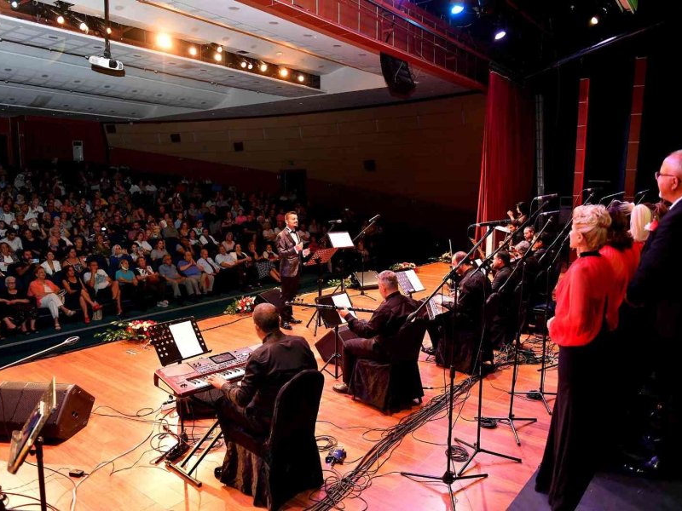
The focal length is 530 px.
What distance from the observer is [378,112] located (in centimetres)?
1316

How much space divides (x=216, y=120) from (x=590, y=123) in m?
10.8

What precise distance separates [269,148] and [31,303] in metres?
9.77

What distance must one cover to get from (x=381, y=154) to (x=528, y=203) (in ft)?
14.2

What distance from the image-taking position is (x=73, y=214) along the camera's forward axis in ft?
34.9

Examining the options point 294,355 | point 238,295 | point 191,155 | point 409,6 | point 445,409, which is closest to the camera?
point 294,355

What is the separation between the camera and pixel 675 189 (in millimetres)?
2586

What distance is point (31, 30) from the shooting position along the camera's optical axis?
26.4 ft

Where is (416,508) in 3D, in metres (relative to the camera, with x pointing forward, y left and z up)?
(3.02, -0.43, -1.45)

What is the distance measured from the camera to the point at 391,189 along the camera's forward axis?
13.9 meters

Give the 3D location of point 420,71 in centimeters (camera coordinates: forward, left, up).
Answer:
(953, -144, 333)

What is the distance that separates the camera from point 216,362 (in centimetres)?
365

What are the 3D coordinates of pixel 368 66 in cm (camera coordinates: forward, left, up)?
(998, -52, 356)

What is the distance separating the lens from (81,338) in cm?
663

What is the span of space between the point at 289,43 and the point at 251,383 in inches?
281

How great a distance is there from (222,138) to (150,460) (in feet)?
45.9

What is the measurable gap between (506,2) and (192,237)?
6.63m

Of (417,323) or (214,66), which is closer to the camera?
(417,323)

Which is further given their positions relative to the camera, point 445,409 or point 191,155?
point 191,155

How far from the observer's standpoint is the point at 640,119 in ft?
27.2

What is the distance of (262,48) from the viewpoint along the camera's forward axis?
9.58 meters

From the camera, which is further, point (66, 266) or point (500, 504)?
point (66, 266)

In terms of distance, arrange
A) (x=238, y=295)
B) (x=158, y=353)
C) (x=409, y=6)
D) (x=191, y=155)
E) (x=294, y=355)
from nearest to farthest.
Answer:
1. (x=294, y=355)
2. (x=158, y=353)
3. (x=409, y=6)
4. (x=238, y=295)
5. (x=191, y=155)
